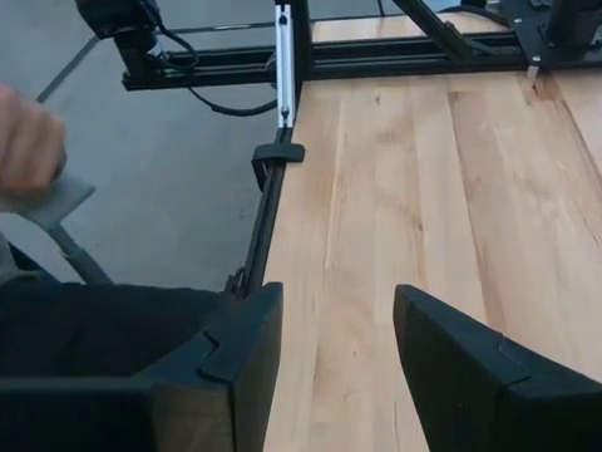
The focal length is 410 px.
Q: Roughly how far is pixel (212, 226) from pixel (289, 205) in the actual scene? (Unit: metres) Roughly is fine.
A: Approx. 1.18m.
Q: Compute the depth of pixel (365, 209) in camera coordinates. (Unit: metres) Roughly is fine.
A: Approx. 0.43m.
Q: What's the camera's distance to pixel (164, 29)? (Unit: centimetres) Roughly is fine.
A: Approx. 61cm.
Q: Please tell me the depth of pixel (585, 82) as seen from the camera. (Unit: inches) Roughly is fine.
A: Approx. 20in.
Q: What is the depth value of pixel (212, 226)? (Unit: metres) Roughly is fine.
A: Approx. 1.58m.
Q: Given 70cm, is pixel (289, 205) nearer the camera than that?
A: Yes.
